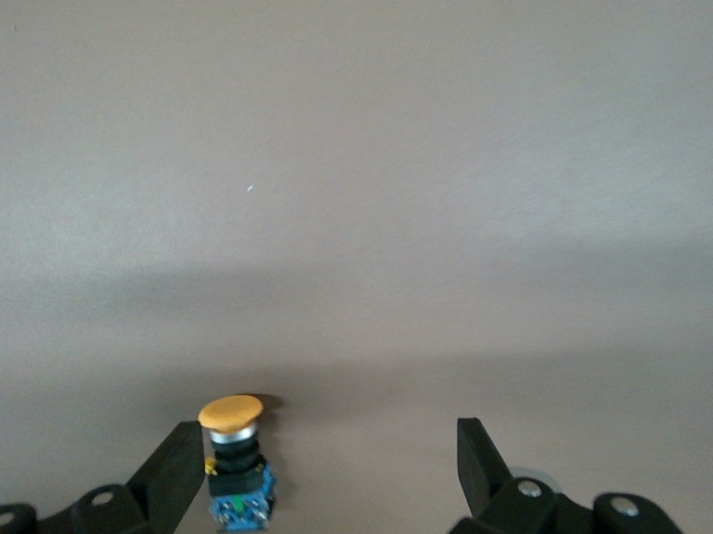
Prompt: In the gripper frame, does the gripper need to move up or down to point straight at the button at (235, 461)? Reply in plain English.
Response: In the gripper's own frame, the vertical direction toward the button at (235, 461) is down.

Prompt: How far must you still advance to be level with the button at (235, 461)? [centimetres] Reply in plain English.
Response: The fingertips would draw even with the button at (235, 461) after a forward move of 9.4 centimetres.

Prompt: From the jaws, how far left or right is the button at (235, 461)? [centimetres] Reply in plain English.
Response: To be in line with the button at (235, 461), the fingertips should slide 6.5 centimetres to the left.

